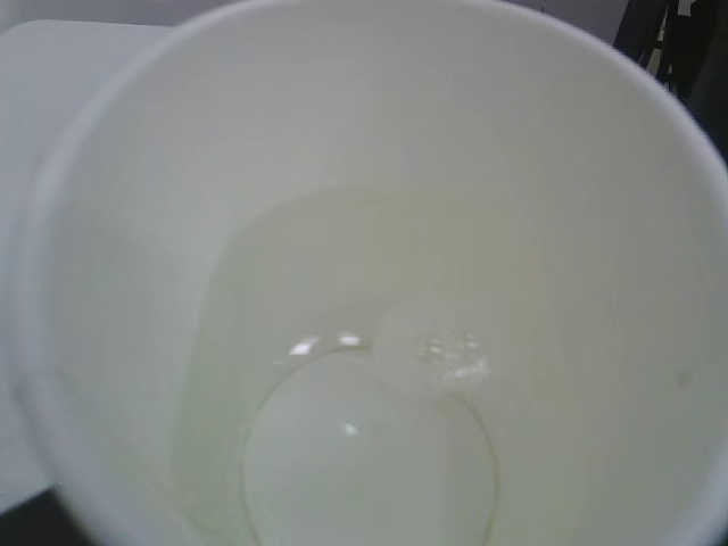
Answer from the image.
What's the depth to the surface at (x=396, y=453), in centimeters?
22.8 cm.
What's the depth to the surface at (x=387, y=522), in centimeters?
21.4 cm.
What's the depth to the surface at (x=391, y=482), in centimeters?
22.2 cm.
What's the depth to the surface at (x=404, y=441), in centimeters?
23.1 cm.
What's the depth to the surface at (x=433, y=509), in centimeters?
21.7 cm.
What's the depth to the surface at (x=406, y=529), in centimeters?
21.3 cm.
